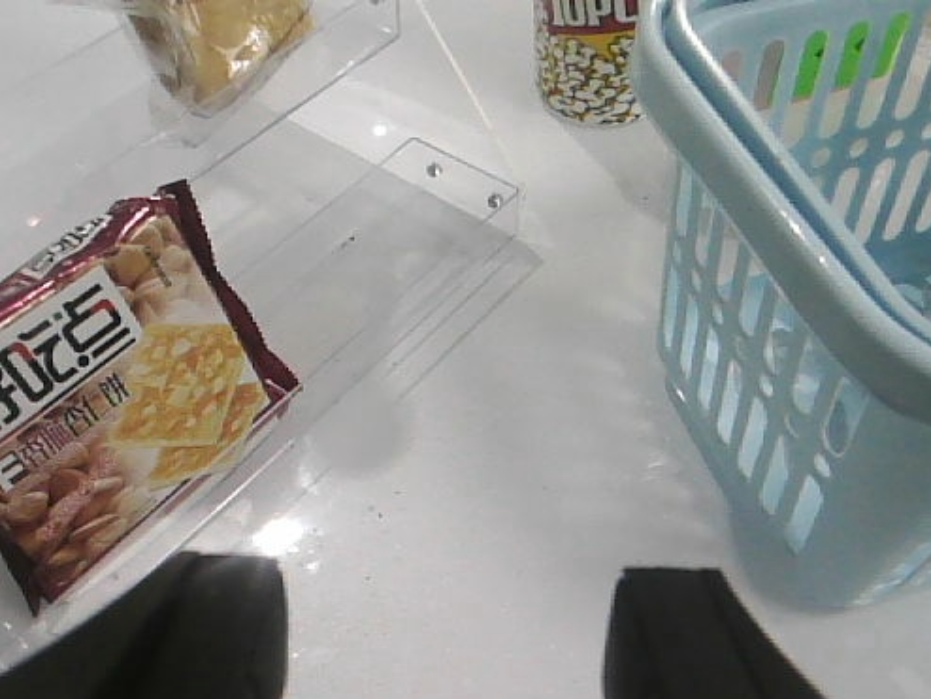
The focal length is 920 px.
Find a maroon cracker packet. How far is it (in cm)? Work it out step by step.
Pixel: (110, 377)
Endpoints: (4, 280), (167, 502)
Apparent size = √((167 - 4)² + (502 - 280)²) = 275 px
True size ≈ 11.2 cm
Depth = focal length × true size / apparent size = 920 × 11.2 / 275 = 37.5 cm
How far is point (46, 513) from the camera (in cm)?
35.9
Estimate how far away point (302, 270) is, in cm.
51.8
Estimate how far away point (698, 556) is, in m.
0.406
